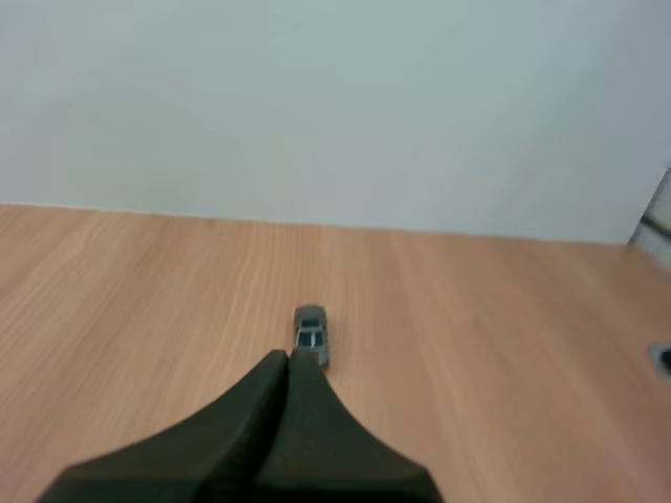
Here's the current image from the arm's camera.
Which one is deeper in the image, the spot at <15, 332> or the spot at <548, 484>? Answer in a sentence.
It's the spot at <15, 332>.
Please tell me the depth of the spot at <477, 24> as seen from the camera. Tell me briefly.
Around 15.3 in.
Give the depth of the spot at <157, 186> relative to the camera. Answer in a sentence.
That's 18.3 in.
Nearer to camera: the spot at <365, 453>, or the spot at <288, 87>? Answer in a sentence.
The spot at <365, 453> is closer to the camera.
distance from camera to the spot at <325, 182>? Answer in a sentence.
It's 18.5 in away.
Length of the straight line joining the spot at <325, 182> and the spot at <365, 453>? Tell me briefly.
16.7 in
